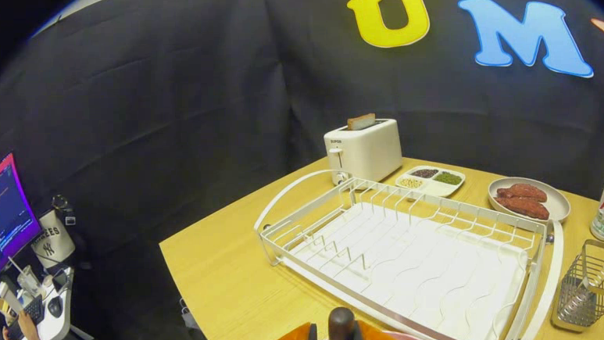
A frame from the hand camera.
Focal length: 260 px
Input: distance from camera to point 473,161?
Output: 66.5cm.
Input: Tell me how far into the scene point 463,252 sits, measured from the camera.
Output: 30.9cm.
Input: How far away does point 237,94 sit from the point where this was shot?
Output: 107.1cm.
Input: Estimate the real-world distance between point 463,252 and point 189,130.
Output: 103.2cm.
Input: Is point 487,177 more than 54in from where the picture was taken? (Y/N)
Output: N.
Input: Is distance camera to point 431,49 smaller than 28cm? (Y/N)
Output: N.
